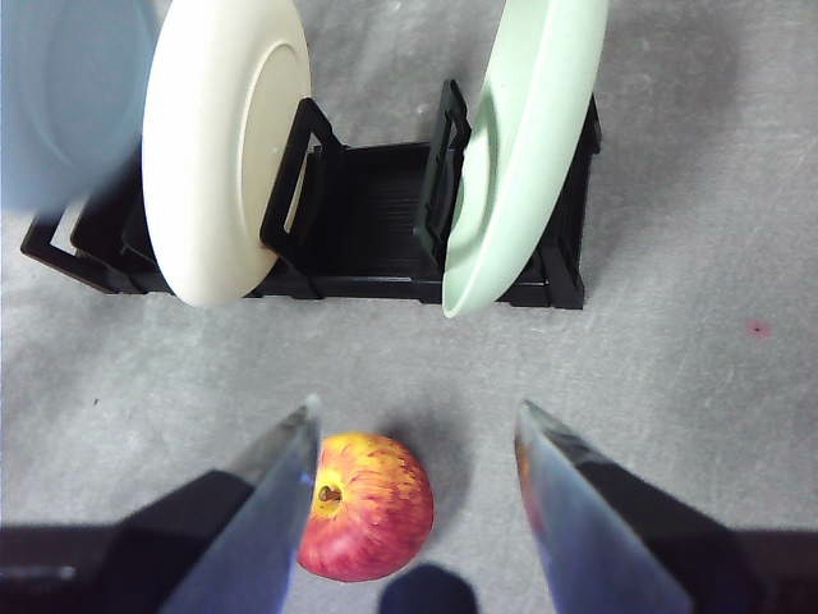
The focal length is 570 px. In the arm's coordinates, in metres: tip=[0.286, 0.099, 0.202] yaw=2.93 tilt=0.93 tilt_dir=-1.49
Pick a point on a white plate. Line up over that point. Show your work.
White plate: at (224, 146)
Going straight down, the gripper lands at: (551, 529)
Gap right in the picture ≈ -0.112 m
Gap up in the picture ≈ 0.153 m
Picture right, in the arm's axes = (cos(yaw), sin(yaw)) = (cos(2.93), sin(2.93)) = (-0.978, 0.210)
Picture up, in the arm's axes = (-sin(yaw), cos(yaw)) = (-0.210, -0.978)
Move = gap right × picture right + gap up × picture up = -0.112 × (-0.978, 0.210) + 0.153 × (-0.210, -0.978) = (0.077, -0.173) m
Goal = tip + move = (0.286, 0.099) + (0.077, -0.173) = (0.363, -0.074) m
Distance to move = √(0.077² + (-0.173)²) = 0.189 m
Lined up before the move (within 0.02 m)? 0.189 ≥ 0.02, so no
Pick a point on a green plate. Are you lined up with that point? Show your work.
Green plate: at (524, 142)
Going straight down, the gripper lands at: (551, 529)
Gap right in the picture ≈ 0.028 m, after correcting for the viewing angle (in raw pixels, the point is left of the landing spot)
Gap up in the picture ≈ 0.101 m
Picture right, in the arm's axes = (cos(yaw), sin(yaw)) = (cos(2.93), sin(2.93)) = (-0.978, 0.210)
Picture up, in the arm's axes = (-sin(yaw), cos(yaw)) = (-0.210, -0.978)
Move = gap right × picture right + gap up × picture up = 0.028 × (-0.978, 0.210) + 0.101 × (-0.210, -0.978) = (-0.049, -0.093) m
Goal = tip + move = (0.286, 0.099) + (-0.049, -0.093) = (0.237, 0.006) m
Distance to move = √((-0.049)² + (-0.093)²) = 0.105 m
Lined up (within 0.02 m)? 0.105 ≥ 0.02, so no
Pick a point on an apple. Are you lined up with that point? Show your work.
Apple: at (368, 508)
Going straight down, the gripper lands at: (551, 529)
Gap right in the picture ≈ -0.074 m
Gap up in the picture ≈ 0.005 m
Picture right, in the arm's axes = (cos(yaw), sin(yaw)) = (cos(2.93), sin(2.93)) = (-0.978, 0.210)
Picture up, in the arm's axes = (-sin(yaw), cos(yaw)) = (-0.210, -0.978)
Move = gap right × picture right + gap up × picture up = -0.074 × (-0.978, 0.210) + 0.005 × (-0.210, -0.978) = (0.071, -0.020) m
Goal = tip + move = (0.286, 0.099) + (0.071, -0.020) = (0.357, 0.079) m
Distance to move = √(0.071² + (-0.020)²) = 0.074 m
Lined up (within 0.02 m)? 0.074 ≥ 0.02, so no
